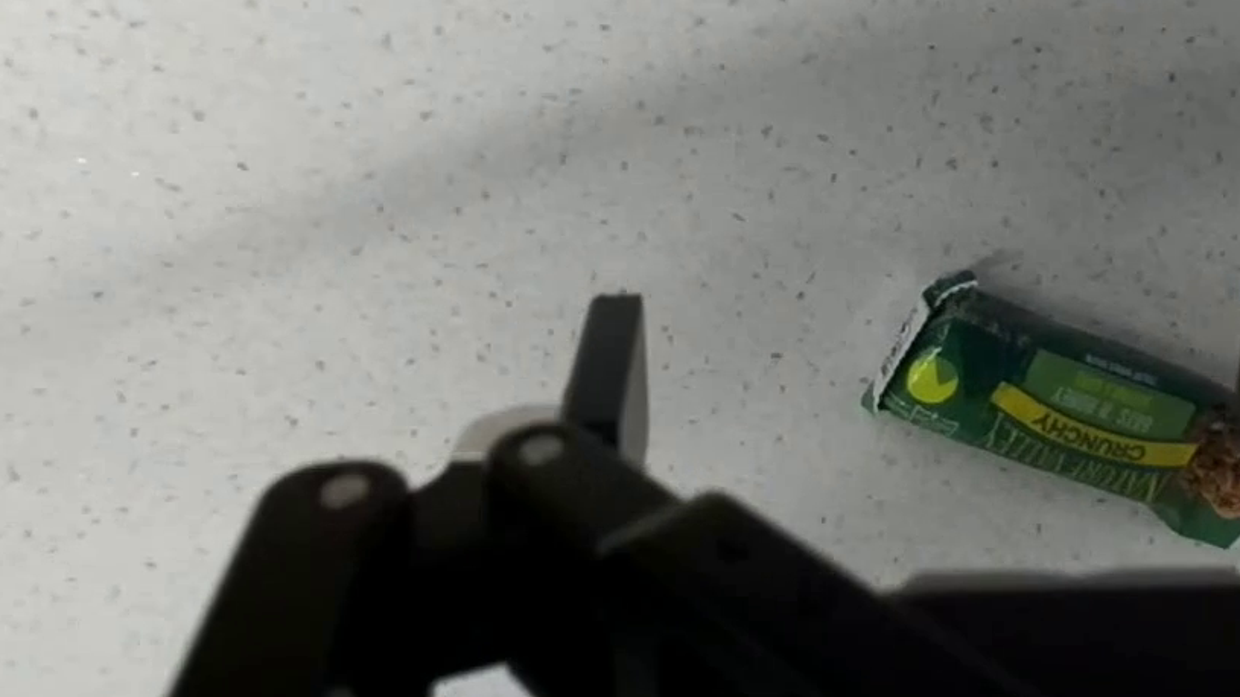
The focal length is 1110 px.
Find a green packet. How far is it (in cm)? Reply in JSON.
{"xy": [1018, 384], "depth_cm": 30.9}
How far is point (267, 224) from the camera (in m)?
0.303
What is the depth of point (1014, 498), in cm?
35.0
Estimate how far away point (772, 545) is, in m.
0.090
